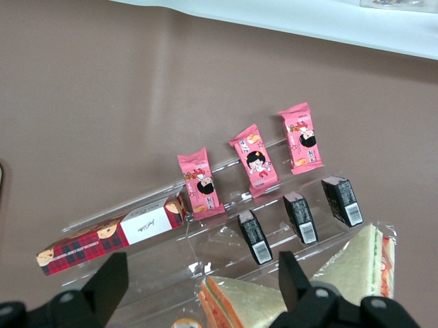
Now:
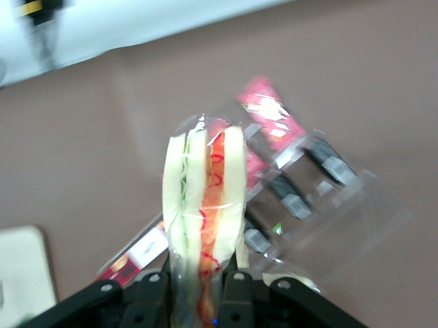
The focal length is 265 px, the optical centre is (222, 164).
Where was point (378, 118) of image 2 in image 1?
[376, 177]
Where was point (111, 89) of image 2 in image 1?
[147, 47]
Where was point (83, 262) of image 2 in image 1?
[42, 214]
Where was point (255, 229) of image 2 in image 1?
[263, 242]
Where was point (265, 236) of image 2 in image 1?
[268, 250]
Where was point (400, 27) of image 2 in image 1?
[419, 110]
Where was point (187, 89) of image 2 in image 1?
[226, 82]
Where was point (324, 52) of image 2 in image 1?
[357, 104]
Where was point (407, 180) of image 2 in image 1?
hidden
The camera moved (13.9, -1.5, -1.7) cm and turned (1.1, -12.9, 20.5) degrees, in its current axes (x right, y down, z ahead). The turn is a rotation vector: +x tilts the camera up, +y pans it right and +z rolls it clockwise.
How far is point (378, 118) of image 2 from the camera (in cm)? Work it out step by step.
Same point in image 1: (376, 177)
Lens distortion: small
Without the rotation = (376, 177) rotated by (-1.1, 12.9, -20.5) degrees = (463, 108)
Disparity in x = 463 - 378 = 85 px
Pixels from centre = 463 - 222 = 241 px
Depth = (focal length * move right - pixels from centre * move ahead) / disparity = (265 * 13.9 - 241 * (-1.7)) / 85 = (3683.5 - (-409.7)) / 85 = 4093.2 / 85 = 48.2 cm
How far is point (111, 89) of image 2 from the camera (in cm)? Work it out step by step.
Same point in image 1: (147, 47)
Lens distortion: small
Without the rotation = (147, 47) rotated by (-1.1, 12.9, -20.5) degrees = (175, 80)
Disparity in x = 175 - 111 = 64 px
Pixels from centre = 175 - 222 = -47 px
Depth = (focal length * move right - pixels from centre * move ahead) / disparity = (265 * 13.9 - (-47) * (-1.7)) / 64 = (3683.5 - 79.9) / 64 = 3603.6 / 64 = 56.3 cm
